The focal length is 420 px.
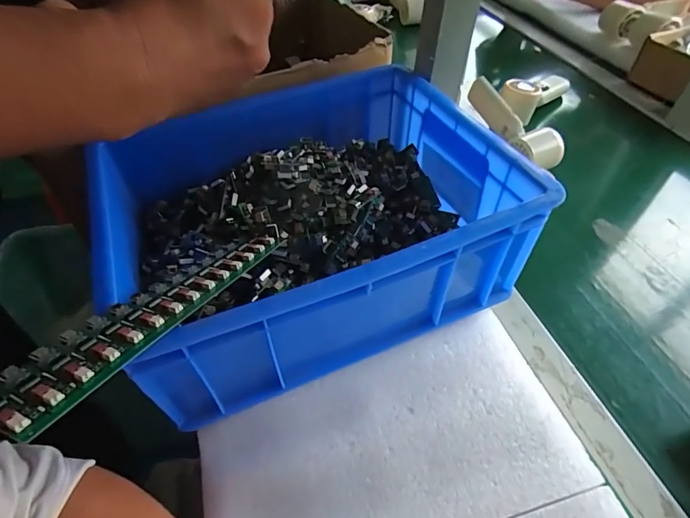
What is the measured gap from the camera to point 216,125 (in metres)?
0.421

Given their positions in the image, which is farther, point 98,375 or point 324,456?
point 324,456

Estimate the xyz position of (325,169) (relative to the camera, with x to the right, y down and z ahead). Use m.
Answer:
(-0.019, -0.083, 0.385)

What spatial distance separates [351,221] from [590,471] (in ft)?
0.843

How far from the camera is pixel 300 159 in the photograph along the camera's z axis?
0.377 m

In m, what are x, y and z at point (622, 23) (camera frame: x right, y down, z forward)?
(0.507, -0.432, 0.787)

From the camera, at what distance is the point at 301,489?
0.295 m

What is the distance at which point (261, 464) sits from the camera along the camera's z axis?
12.07 inches

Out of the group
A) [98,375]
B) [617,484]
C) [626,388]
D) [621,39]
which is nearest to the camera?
[98,375]

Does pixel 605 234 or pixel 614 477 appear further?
pixel 605 234

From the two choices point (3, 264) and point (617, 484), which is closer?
point (617, 484)

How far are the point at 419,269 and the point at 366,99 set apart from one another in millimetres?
262

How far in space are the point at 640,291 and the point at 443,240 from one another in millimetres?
311

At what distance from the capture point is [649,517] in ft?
1.041

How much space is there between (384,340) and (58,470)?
0.811ft

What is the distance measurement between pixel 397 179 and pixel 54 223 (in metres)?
1.000

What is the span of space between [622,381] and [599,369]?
1.9 centimetres

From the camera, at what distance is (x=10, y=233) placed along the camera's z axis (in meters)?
0.999

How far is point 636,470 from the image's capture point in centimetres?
33.8

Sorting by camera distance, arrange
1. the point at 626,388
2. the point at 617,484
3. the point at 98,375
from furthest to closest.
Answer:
the point at 626,388
the point at 617,484
the point at 98,375

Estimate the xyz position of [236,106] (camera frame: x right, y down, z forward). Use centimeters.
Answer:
(-11.2, -15.6, 42.0)

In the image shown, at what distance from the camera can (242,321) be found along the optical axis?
248 mm

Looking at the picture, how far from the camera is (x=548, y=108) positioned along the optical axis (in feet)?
2.455
